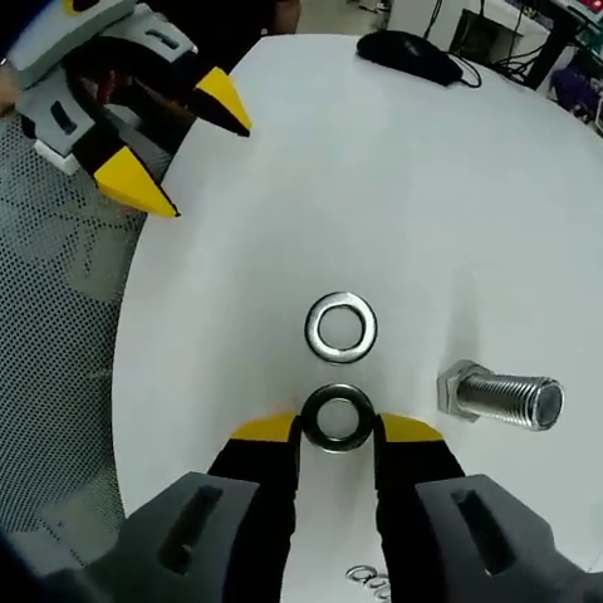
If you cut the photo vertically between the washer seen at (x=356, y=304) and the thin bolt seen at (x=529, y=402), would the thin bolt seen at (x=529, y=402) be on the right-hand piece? yes
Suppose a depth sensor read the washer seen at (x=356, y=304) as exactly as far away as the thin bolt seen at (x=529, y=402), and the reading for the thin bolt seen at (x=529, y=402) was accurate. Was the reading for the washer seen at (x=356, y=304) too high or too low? too low
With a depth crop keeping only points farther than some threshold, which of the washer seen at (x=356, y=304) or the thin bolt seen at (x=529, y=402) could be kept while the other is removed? the washer
